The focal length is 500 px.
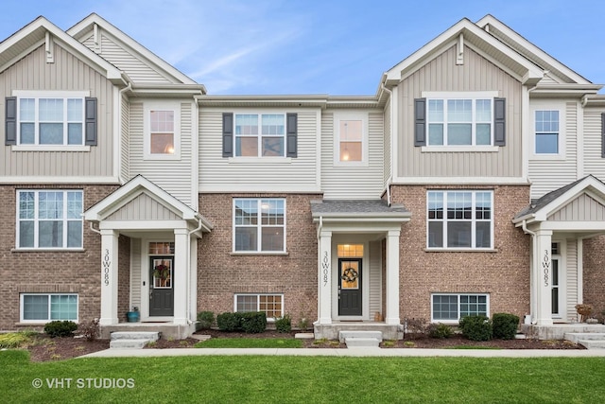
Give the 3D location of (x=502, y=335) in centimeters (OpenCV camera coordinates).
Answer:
(563, 375, 1401)

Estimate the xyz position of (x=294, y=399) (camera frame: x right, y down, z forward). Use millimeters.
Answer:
(-131, 3231, 8141)

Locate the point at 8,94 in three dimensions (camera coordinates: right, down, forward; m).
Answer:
(-9.13, -3.34, 15.43)

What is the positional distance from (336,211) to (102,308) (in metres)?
7.21

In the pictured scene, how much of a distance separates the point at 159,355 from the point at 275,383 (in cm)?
367

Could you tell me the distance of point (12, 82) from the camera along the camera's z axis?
609 inches

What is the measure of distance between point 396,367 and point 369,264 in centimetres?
667

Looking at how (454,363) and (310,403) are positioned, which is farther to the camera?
(454,363)

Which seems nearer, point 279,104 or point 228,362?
point 228,362

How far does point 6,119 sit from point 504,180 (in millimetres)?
15447

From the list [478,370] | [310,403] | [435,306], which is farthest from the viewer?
[435,306]

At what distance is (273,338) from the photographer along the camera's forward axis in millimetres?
14195

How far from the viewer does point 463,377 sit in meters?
9.35

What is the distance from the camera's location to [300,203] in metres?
16.4

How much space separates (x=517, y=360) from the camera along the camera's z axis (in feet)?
34.9

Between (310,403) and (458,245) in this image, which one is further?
(458,245)

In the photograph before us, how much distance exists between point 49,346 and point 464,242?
39.3ft

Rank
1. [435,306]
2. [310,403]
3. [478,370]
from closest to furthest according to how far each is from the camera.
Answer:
[310,403] → [478,370] → [435,306]

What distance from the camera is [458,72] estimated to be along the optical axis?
51.0 feet

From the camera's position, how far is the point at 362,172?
1689cm

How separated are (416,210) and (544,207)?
3555mm

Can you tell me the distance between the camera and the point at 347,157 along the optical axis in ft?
55.6

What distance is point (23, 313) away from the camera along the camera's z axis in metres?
15.3
